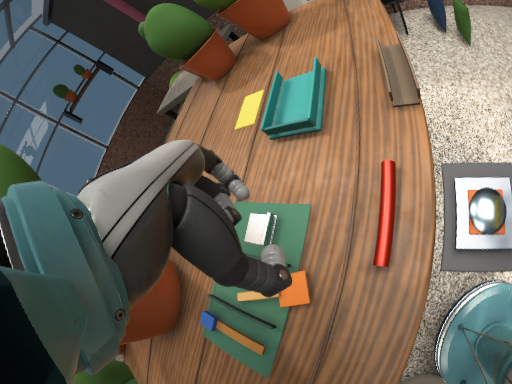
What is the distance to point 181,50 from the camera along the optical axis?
0.604 meters

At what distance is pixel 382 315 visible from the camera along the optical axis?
7.85 inches

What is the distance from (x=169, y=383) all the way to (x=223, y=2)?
1160 mm

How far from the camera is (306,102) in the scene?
15.82 inches

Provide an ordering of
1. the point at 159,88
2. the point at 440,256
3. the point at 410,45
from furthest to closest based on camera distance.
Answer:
the point at 159,88, the point at 410,45, the point at 440,256

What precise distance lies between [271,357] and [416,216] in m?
0.296

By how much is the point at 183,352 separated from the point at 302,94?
2.169ft

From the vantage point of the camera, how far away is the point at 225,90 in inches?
27.26

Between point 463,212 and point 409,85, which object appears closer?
point 463,212

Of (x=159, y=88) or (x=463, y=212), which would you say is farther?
(x=159, y=88)

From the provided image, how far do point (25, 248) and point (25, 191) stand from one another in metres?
0.017

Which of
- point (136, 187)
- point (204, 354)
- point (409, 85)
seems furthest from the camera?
point (204, 354)

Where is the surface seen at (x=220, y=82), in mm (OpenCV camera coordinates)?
(-142, -437, 757)

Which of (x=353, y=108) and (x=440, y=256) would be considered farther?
(x=440, y=256)

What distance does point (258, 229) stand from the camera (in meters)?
0.369

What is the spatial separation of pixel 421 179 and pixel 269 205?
0.835 ft

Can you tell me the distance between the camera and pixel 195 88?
3.090 ft

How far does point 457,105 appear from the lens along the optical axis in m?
0.799

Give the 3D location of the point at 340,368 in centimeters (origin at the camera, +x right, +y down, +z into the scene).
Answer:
(11.4, 23.9, 19.8)

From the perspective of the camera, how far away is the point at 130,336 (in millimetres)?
318

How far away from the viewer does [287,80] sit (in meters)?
0.470

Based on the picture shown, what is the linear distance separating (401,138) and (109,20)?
3903 mm

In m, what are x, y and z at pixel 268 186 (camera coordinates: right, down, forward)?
(0.024, -0.010, 0.401)
